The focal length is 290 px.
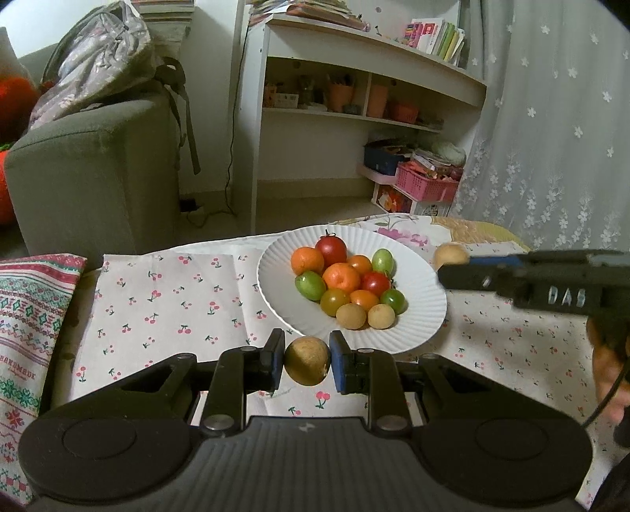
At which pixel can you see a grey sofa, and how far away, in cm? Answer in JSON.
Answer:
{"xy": [91, 169], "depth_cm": 25.4}

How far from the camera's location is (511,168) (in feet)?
2.734

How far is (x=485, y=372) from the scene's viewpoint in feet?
0.888

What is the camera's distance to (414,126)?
3.780 feet

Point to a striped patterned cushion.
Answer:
(28, 315)

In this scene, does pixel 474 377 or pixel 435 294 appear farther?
pixel 435 294

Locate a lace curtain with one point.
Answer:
(551,138)

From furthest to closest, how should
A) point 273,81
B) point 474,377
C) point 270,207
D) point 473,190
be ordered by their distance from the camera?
point 270,207, point 473,190, point 273,81, point 474,377

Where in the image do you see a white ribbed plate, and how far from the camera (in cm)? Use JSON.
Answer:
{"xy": [427, 303], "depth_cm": 30.6}

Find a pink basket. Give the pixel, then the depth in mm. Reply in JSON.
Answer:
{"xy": [427, 182], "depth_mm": 1093}

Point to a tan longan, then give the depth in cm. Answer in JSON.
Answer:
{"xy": [307, 360], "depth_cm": 13.4}

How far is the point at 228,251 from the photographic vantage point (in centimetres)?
38.7

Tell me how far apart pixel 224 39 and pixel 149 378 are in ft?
3.842

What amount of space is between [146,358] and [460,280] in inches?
10.72

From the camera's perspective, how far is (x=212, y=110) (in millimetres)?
965

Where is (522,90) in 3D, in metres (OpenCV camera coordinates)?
(0.768, -0.636, 0.672)

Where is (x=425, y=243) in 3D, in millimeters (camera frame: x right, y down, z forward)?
(213, -46, 493)

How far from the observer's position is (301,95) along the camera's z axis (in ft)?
3.318

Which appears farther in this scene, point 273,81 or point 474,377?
point 273,81

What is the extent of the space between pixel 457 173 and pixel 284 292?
1.174m

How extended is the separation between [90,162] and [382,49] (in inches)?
33.89

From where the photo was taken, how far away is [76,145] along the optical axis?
0.754 ft

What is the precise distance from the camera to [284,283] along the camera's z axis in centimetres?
31.2
